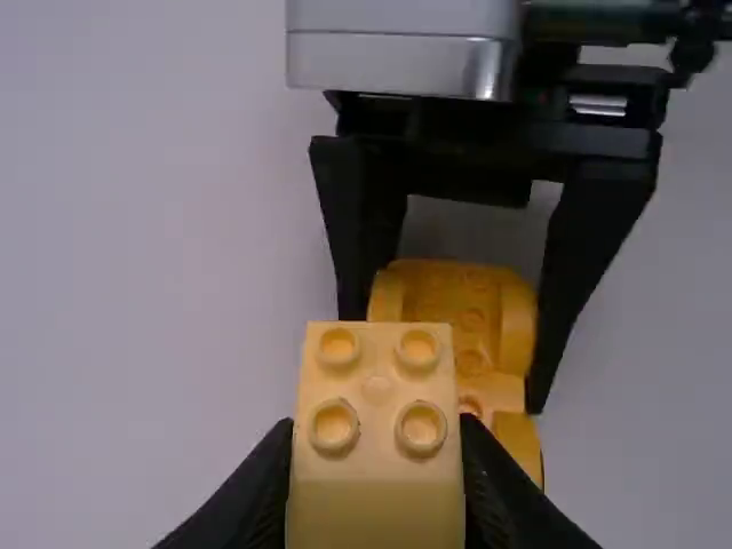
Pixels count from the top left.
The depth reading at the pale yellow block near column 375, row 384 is 3.6 inches.
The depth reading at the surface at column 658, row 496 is 5.7 inches.
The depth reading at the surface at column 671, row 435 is 6.1 inches.
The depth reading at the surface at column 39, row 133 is 10.0 inches.
